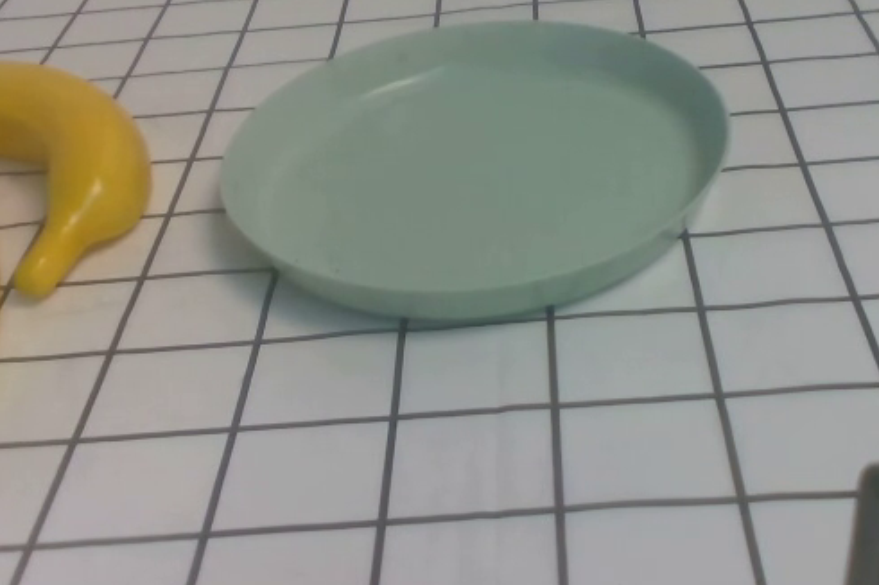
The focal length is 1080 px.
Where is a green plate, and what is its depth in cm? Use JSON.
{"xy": [474, 162], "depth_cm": 41.7}
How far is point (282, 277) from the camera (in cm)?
37.3
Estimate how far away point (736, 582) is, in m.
0.265
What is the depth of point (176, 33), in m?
0.557
